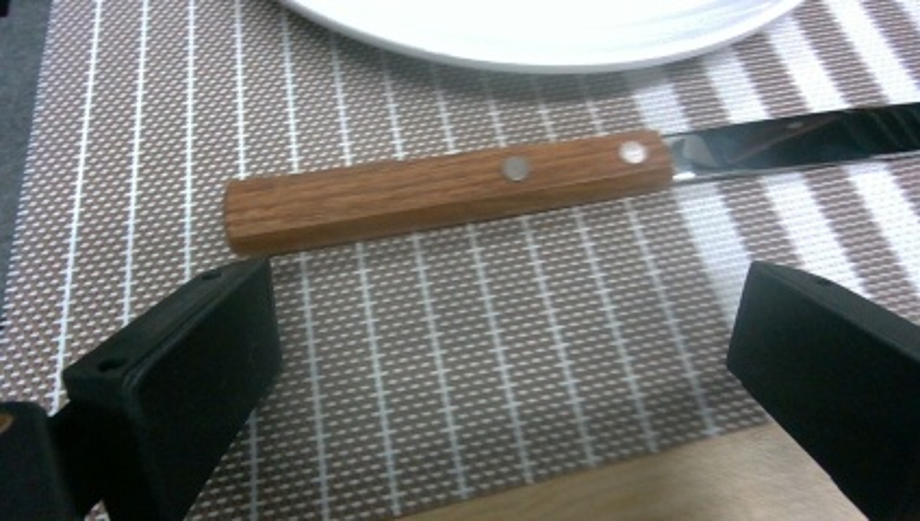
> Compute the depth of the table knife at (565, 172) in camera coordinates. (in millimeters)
104 mm
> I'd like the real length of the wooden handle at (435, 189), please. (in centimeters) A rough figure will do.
10 cm
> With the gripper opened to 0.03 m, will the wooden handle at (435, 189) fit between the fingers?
yep
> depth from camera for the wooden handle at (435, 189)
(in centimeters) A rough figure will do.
10 cm
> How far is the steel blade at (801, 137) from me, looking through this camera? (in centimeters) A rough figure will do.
12 cm
